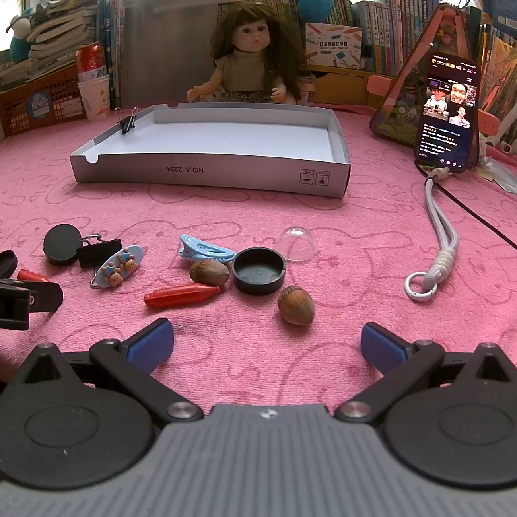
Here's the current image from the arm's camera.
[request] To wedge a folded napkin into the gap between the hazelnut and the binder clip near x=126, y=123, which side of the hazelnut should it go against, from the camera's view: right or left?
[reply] left
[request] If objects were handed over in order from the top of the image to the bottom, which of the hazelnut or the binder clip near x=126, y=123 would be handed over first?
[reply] the binder clip
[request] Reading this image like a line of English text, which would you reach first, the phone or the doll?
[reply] the doll
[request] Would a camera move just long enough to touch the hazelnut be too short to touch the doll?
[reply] yes
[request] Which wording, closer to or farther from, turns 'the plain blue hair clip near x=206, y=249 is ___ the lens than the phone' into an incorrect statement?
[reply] farther from
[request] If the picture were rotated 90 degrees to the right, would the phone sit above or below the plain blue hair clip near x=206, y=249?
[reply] below
